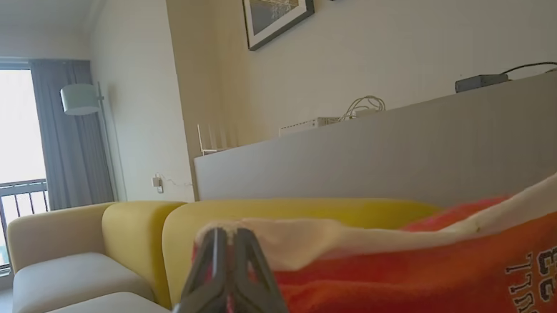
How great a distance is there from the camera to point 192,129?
1880 millimetres

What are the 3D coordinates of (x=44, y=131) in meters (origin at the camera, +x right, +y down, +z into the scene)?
(-2.256, -0.271, 3.155)

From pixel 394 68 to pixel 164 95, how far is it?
4.299 feet

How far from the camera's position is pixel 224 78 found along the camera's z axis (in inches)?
78.92

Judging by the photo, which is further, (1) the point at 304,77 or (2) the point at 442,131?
(1) the point at 304,77

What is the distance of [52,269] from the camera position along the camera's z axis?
180.2cm

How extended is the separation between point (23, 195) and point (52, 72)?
4.126ft

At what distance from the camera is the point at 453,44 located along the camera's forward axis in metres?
1.074

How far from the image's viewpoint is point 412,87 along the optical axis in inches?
46.07

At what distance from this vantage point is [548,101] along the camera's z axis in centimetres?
69.6

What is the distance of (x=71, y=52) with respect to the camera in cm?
343.5

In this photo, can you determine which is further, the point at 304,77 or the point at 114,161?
the point at 114,161

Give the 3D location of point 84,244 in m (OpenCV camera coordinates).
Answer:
(-1.433, 0.634, 2.352)

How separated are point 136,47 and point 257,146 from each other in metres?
1.454

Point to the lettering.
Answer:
(538, 287)

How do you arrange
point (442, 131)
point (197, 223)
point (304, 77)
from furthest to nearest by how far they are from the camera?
point (304, 77), point (197, 223), point (442, 131)

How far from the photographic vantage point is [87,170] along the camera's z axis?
330.9 centimetres

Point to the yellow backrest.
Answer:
(312,210)

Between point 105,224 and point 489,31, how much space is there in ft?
7.629
